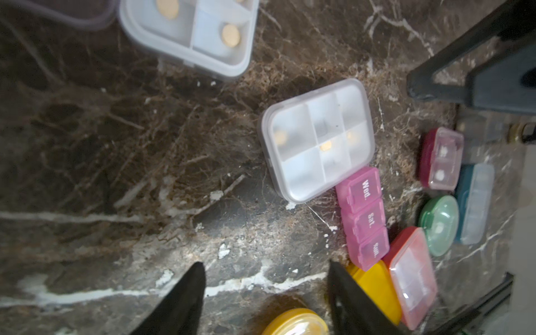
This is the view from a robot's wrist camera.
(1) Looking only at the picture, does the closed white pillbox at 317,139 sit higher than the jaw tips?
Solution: yes
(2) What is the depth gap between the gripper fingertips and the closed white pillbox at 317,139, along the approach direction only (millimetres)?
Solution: 71 millimetres
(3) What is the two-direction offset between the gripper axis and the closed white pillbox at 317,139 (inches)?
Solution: 1.5 inches right, then 1.7 inches up
